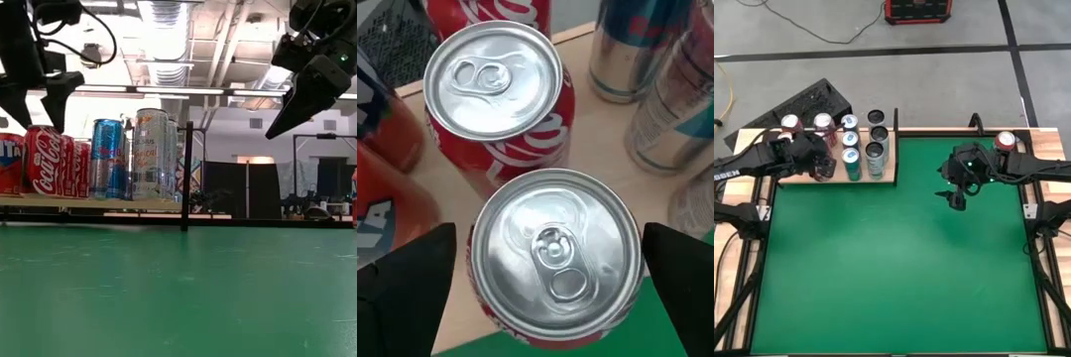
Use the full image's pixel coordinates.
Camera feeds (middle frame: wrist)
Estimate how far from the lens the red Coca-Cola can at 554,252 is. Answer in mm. 93 millimetres.
